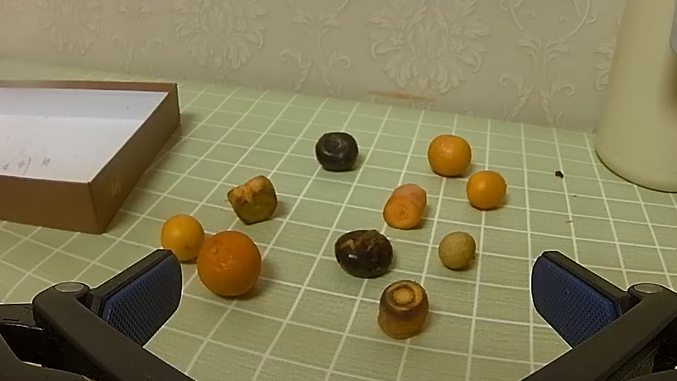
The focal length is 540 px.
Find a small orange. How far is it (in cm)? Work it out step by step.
Position in the image: (229, 259)
Edge pixels: (196, 263), (261, 263)
Size in the image = 261 − 196 = 65 px
Actual size ≈ 4.3 cm
Distance = focal length × actual size ÷ size in the image = 540 × 4.3 ÷ 65 = 35.7 cm
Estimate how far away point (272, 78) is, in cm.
68.7
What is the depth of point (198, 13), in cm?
67.5
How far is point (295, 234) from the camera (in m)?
0.405
